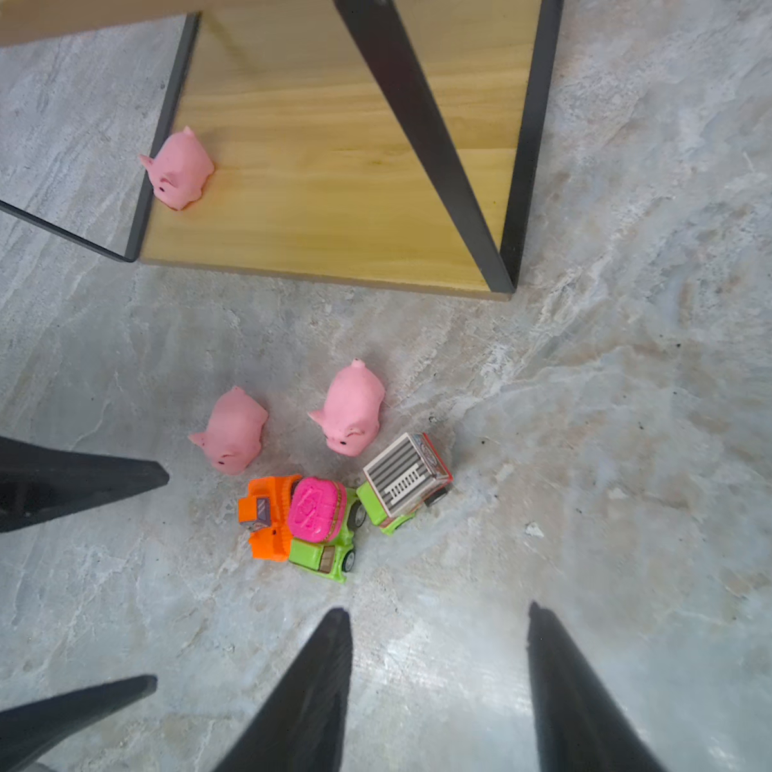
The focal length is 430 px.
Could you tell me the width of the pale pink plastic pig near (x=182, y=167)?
The pale pink plastic pig near (x=182, y=167): about 4.1 cm.
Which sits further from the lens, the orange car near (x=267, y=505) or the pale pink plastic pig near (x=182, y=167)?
The pale pink plastic pig is farther.
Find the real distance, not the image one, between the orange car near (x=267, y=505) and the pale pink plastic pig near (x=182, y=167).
Roughly 22.0 cm.
